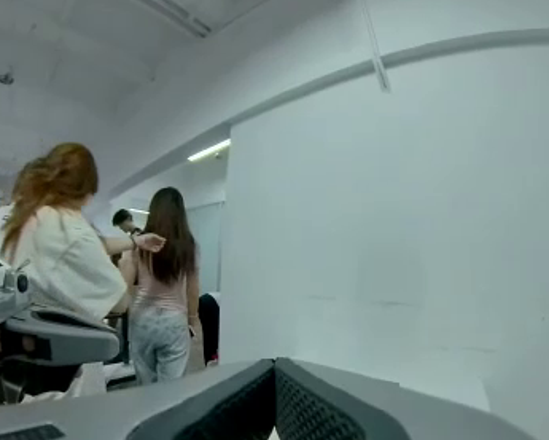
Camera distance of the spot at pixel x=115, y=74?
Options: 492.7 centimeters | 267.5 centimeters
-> 267.5 centimeters
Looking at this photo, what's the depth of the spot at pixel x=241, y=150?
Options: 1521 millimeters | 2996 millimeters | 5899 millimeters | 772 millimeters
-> 1521 millimeters
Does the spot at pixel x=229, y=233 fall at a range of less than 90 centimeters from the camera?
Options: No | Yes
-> No
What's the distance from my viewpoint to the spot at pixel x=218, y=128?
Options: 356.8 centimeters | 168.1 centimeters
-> 168.1 centimeters
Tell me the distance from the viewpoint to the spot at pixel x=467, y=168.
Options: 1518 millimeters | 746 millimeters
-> 746 millimeters
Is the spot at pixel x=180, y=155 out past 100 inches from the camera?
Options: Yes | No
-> No
